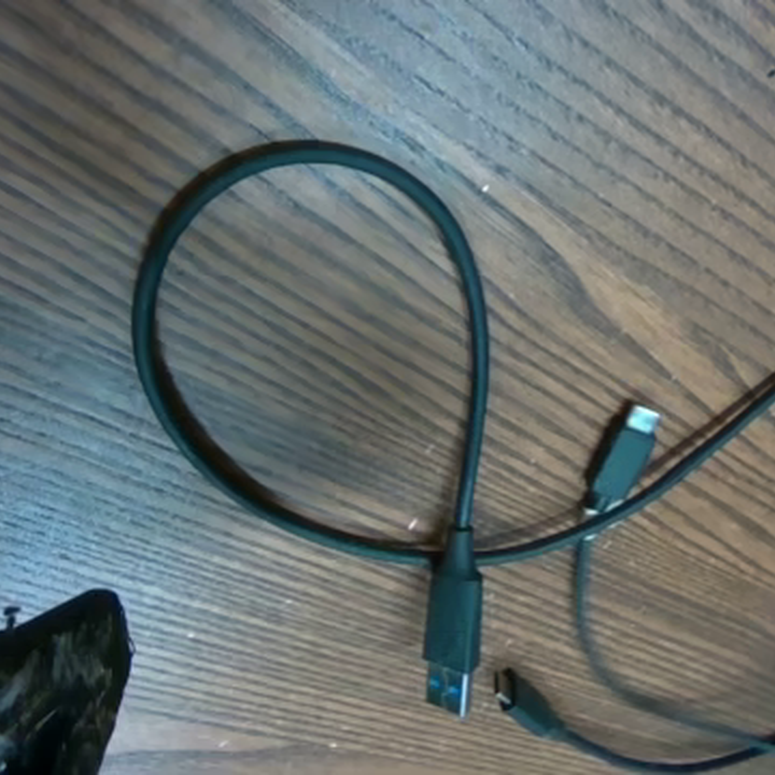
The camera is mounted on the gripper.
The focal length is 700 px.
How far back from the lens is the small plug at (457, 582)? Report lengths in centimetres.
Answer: Approximately 19 cm.
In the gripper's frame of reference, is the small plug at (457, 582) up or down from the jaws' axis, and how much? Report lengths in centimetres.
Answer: Down: 6 cm.
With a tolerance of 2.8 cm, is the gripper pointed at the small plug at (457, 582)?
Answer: No.
